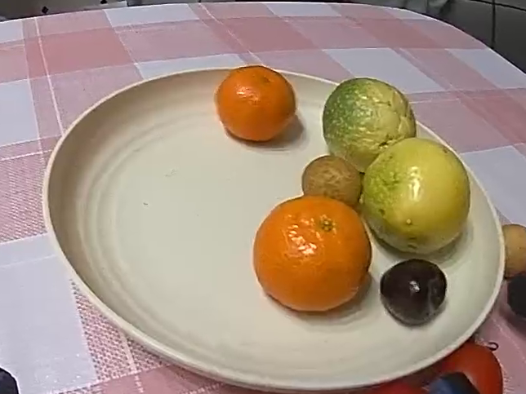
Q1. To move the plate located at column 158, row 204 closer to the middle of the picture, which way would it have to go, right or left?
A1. right

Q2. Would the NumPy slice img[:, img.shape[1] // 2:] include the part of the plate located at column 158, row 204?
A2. no

